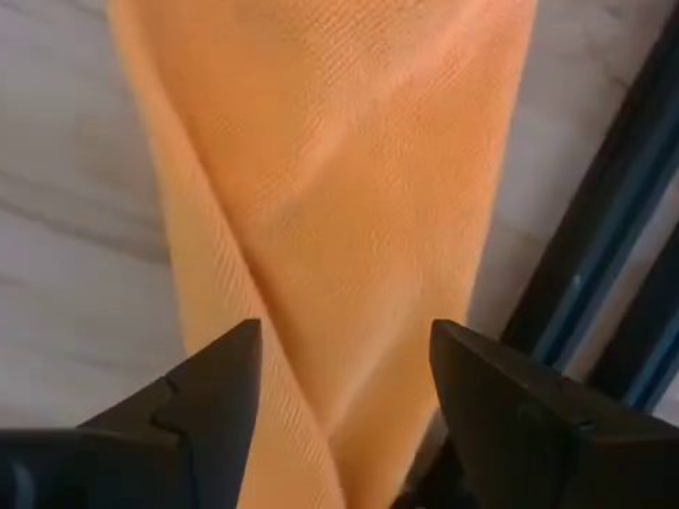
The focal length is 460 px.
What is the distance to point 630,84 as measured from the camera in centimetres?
19.4

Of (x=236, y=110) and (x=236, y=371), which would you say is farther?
(x=236, y=110)

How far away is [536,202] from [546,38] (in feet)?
0.206

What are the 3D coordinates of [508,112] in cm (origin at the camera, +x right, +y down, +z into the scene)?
(6.3, -5.3, 17.8)

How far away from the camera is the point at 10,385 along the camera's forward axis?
164 millimetres

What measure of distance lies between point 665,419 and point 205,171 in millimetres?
256

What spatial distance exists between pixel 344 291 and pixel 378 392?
4.6cm

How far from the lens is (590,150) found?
0.198 m

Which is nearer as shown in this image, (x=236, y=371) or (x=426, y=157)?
(x=236, y=371)

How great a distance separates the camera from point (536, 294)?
205mm

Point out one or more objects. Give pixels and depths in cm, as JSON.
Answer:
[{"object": "cloth", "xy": [330, 184], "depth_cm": 16.6}]

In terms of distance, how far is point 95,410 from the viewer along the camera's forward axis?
0.573 feet

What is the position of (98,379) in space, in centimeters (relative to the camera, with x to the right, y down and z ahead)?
(-9.4, 4.9, 17.2)

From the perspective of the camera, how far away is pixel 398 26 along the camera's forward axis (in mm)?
154

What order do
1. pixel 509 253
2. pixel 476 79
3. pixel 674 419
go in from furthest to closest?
pixel 674 419, pixel 509 253, pixel 476 79

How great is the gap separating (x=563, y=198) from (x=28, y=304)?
21.5 cm

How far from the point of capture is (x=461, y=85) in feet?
0.559

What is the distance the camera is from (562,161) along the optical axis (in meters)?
0.196
